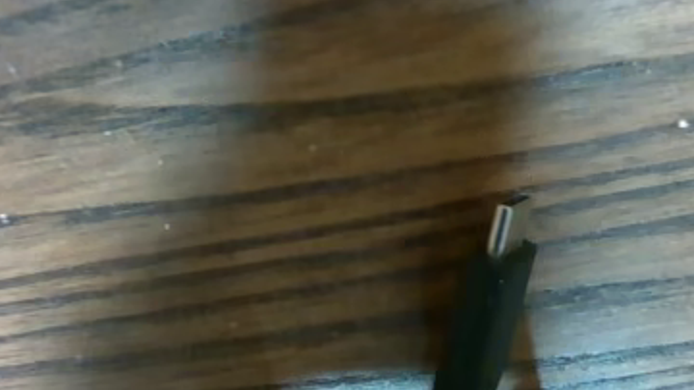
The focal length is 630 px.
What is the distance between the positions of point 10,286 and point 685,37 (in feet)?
0.32

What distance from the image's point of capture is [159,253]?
0.09 metres

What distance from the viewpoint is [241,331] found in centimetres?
9.1

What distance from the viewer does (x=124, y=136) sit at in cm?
8.4

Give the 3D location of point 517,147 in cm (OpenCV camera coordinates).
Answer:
(2.2, -0.6, 8.1)

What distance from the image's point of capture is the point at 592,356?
3.48 inches

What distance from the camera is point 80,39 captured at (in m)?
0.08

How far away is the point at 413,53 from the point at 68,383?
0.07 meters

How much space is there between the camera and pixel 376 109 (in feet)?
0.27

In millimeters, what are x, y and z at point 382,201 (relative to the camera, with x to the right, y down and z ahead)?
(5, 1, 84)

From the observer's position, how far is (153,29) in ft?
0.26

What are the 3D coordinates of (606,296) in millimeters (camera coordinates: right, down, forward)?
(37, 14, 86)

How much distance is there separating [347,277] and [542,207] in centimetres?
2.8

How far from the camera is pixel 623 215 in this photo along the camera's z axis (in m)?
0.08

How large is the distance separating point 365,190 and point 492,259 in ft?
0.07

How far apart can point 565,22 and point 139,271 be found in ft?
0.21

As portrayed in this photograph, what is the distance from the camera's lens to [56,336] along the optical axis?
9.3 cm
